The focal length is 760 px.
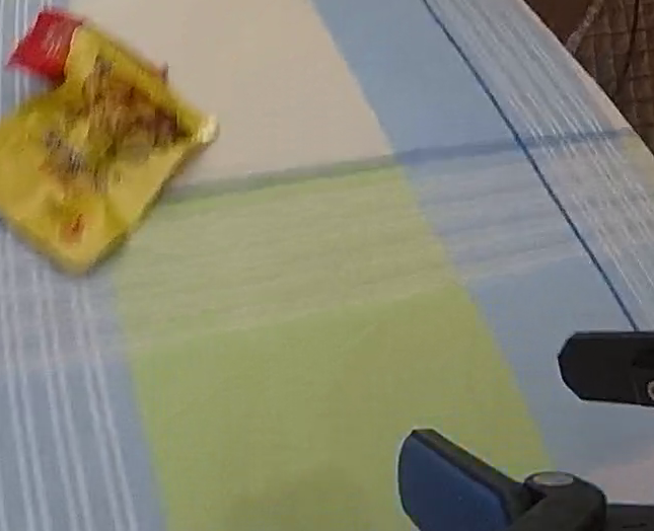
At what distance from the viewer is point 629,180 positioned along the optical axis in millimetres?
402

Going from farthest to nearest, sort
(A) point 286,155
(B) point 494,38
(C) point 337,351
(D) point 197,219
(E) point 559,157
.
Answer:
(B) point 494,38 > (E) point 559,157 > (A) point 286,155 > (D) point 197,219 > (C) point 337,351

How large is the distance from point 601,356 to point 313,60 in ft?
0.879

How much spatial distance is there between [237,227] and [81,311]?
0.079 meters

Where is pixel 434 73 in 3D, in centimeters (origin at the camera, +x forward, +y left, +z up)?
(42.3, -6.4, 10.9)

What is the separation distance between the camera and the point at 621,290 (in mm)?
350

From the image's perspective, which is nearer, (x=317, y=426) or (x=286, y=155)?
(x=317, y=426)

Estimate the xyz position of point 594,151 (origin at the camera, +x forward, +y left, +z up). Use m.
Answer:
(0.411, -0.155, 0.063)

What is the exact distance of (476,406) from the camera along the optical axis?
0.294 meters

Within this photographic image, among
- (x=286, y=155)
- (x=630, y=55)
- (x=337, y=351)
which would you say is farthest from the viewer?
(x=630, y=55)

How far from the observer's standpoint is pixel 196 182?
1.111ft

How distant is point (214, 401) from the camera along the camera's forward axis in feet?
0.899

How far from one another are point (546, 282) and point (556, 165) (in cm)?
8.3

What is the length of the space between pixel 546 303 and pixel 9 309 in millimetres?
232

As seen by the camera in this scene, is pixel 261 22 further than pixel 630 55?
No

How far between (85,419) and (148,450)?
0.026 meters

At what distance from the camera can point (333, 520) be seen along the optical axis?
25.4cm

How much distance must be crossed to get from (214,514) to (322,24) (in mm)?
294

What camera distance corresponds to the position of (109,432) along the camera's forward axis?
257mm

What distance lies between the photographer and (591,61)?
95.7 cm

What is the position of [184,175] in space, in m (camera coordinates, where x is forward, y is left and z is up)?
(0.340, 0.065, 0.041)

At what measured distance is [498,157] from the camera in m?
0.389
